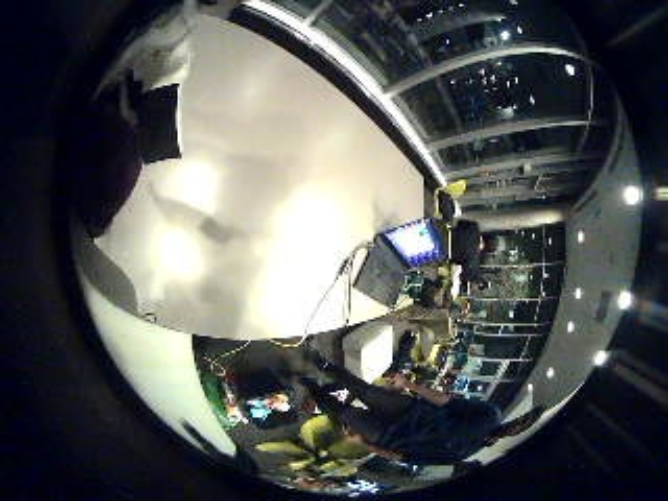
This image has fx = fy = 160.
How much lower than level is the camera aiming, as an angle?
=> about 52 deg
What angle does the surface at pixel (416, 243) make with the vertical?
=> about 20 deg
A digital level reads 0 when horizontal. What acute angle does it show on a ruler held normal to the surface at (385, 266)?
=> about 90 deg
